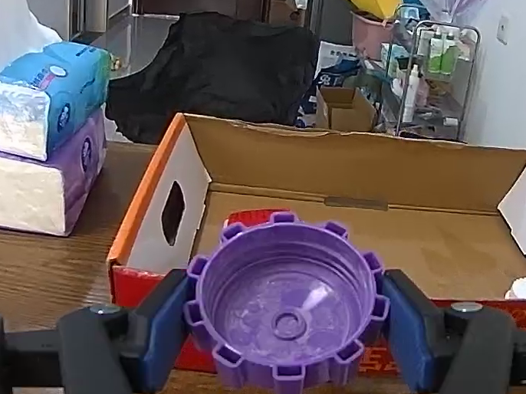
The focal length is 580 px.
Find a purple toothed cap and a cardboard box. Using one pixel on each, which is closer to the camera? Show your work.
Purple toothed cap: at (284, 307), depth ~ 14.8 cm
Cardboard box: at (344, 110), depth ~ 227.0 cm
Comparison: 14.8 < 227.0
Closer to the camera: purple toothed cap
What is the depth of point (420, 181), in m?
0.508
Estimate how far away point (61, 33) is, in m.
3.197
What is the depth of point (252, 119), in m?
1.632
